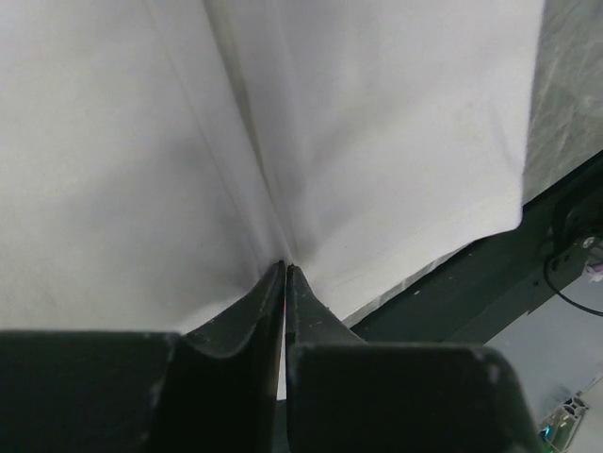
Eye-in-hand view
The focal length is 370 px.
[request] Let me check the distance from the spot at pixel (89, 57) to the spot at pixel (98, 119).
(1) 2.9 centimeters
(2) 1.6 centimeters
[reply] (2) 1.6 centimeters
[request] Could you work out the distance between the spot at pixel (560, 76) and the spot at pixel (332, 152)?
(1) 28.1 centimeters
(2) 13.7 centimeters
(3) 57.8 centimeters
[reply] (2) 13.7 centimeters
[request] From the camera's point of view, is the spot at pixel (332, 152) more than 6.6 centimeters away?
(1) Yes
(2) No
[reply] (1) Yes
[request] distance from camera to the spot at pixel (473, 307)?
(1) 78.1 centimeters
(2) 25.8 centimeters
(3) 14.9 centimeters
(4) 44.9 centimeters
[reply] (2) 25.8 centimeters
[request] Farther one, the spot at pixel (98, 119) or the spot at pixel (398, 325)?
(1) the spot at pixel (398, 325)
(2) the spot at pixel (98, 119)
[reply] (1) the spot at pixel (398, 325)
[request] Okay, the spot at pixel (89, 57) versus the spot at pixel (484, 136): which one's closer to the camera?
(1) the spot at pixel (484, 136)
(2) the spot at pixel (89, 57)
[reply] (2) the spot at pixel (89, 57)
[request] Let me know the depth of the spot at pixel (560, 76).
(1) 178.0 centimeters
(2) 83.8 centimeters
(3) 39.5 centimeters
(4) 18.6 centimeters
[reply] (4) 18.6 centimeters
